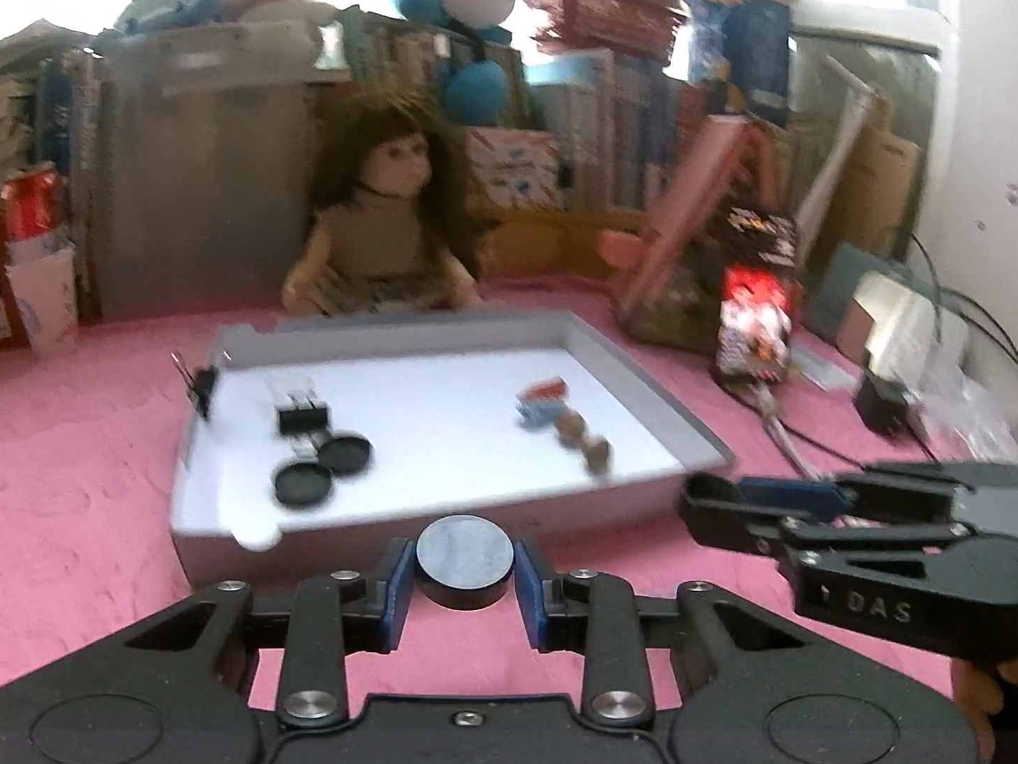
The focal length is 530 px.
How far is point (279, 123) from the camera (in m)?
0.457
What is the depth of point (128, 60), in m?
0.355
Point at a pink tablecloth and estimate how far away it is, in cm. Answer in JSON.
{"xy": [46, 530], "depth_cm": 21.9}
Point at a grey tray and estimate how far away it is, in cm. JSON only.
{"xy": [647, 396], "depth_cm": 36.7}
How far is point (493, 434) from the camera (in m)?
0.345
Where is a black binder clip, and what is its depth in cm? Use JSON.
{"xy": [303, 420], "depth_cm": 31.3}
